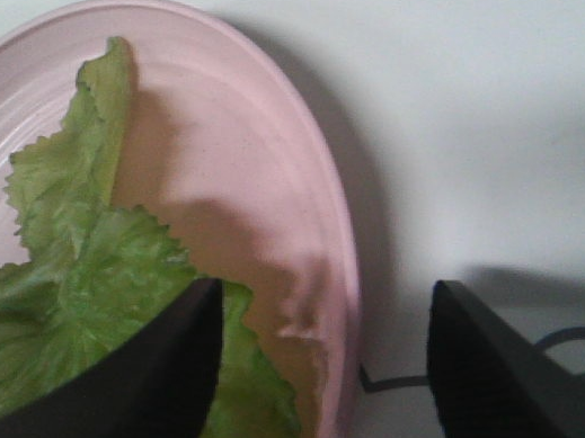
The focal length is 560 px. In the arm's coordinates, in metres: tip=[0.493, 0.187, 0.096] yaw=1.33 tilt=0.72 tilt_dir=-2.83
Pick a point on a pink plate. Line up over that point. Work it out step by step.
Pink plate: pixel (228, 159)
Going straight down, the gripper lands at: (339, 319)
Offset right in the picture ≈ -0.045 m
Offset up in the picture ≈ 0.047 m
Picture right, in the arm's axes = (cos(yaw), sin(yaw)) = (cos(1.33), sin(1.33)) = (0.238, 0.971)
Picture up, in the arm's axes = (-sin(yaw), cos(yaw)) = (-0.971, 0.238)
Move = offset right × picture right + offset up × picture up = -0.045 × (0.238, 0.971) + 0.047 × (-0.971, 0.238) = (-0.056, -0.033) m
New position = tip + move = (0.493, 0.187) + (-0.056, -0.033) = (0.437, 0.154) m
Distance to move = √((-0.056)² + (-0.033)²) = 0.065 m
Lined up already (within 0.02 m)? 0.065 ≥ 0.02, so no
